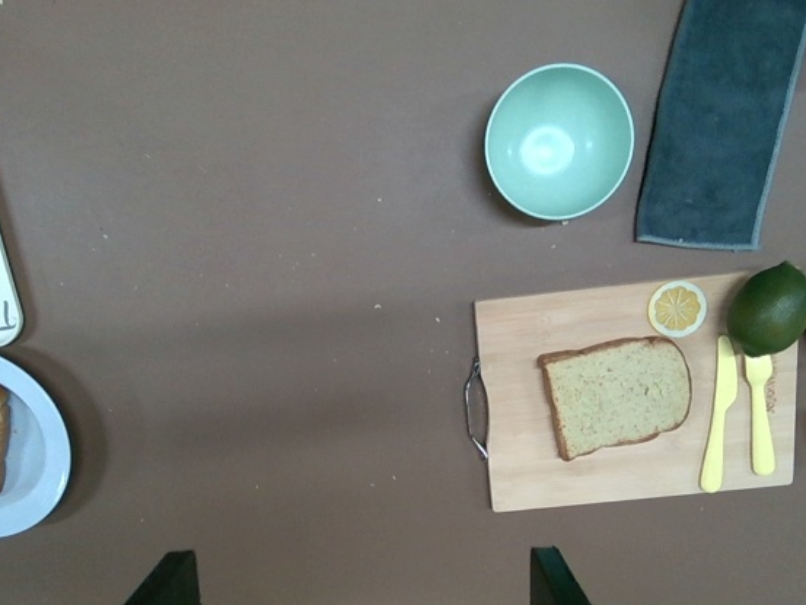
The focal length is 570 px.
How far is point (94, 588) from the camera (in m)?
0.675
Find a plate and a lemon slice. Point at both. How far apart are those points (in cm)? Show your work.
Plate: pixel (38, 445), depth ~ 61.8 cm
Lemon slice: pixel (679, 302), depth ~ 57.3 cm
Difference across the image ~ 70.3 cm
Depth difference = 61.8 - 57.3 = 4.5 cm
Total distance = sqrt(difference across the image**2 + depth difference**2) = sqrt(70.3**2 + 4.5**2) = 70.4 cm
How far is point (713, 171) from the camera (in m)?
0.554
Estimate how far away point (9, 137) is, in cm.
56.5
